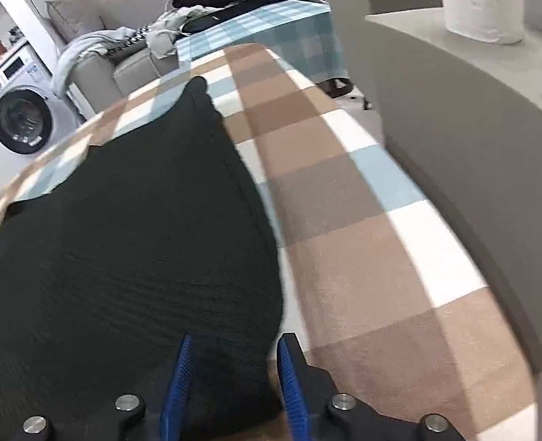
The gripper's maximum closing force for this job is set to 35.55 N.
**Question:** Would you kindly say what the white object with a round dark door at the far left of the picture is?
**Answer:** A front-loading washing machine.

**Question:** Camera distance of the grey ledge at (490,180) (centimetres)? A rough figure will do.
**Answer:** 22 cm

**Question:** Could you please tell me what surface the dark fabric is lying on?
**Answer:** It is lying on a surface covered with a brown, white and light blue checked cloth.

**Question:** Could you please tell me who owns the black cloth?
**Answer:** Sorry, the photo can't tell me that.

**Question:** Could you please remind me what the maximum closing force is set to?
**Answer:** It is 35.55 N.

